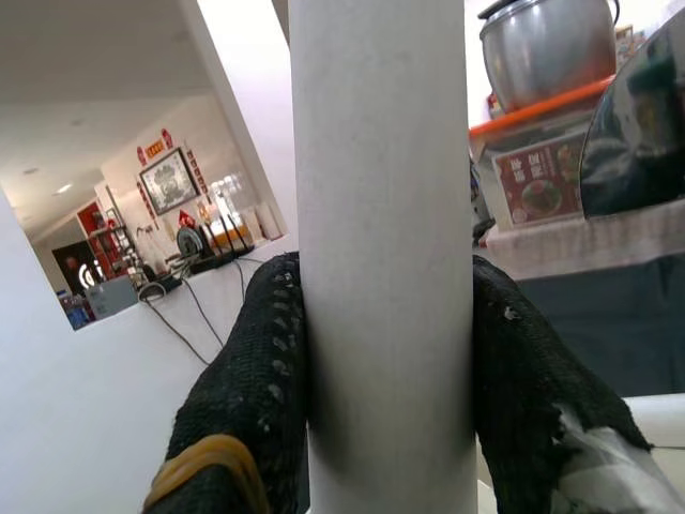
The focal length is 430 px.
Prompt: How far is the leg at [385, 215] from me, looking through this camera in inches?
Response: ~3 in

Prompt: Compared with pixel [352, 75], is pixel [511, 224] farther from the camera? (yes/no)
Response: yes

Prompt: I want to know how far pixel [333, 251] is from pixel [352, 75]. Measure in inches.
Response: ~1 in

Prompt: From this vantage point, how far off is pixel [578, 146] in inches?
Response: ~34 in

Prompt: the depth at pixel [385, 348] in inches?
Response: ~3 in

Prompt: Compute the depth of pixel [261, 392] in camera coordinates. Measure in inches.
Response: ~2 in

